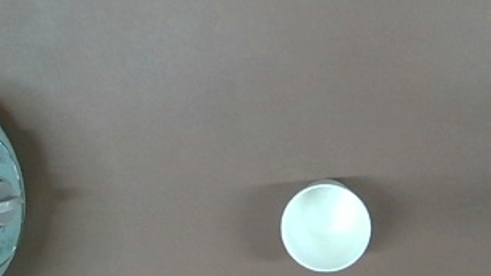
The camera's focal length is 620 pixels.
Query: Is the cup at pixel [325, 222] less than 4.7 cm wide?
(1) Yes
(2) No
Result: (2)
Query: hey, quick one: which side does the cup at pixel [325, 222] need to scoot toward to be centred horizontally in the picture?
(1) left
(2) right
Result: (1)
